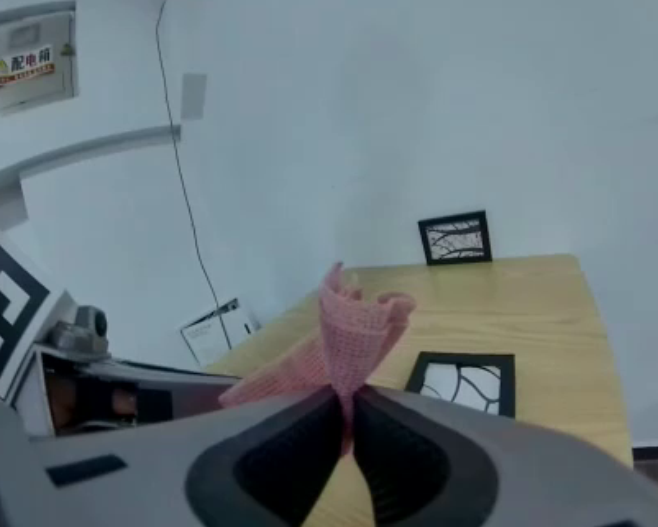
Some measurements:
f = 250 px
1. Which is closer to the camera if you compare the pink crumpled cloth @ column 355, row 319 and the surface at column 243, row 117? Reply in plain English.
It's the pink crumpled cloth @ column 355, row 319.
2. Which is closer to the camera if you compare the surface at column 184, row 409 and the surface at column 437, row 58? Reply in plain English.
It's the surface at column 184, row 409.
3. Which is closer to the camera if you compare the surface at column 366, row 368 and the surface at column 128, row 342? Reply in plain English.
It's the surface at column 366, row 368.
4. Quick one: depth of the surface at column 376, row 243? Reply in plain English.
Close to 0.636 m.
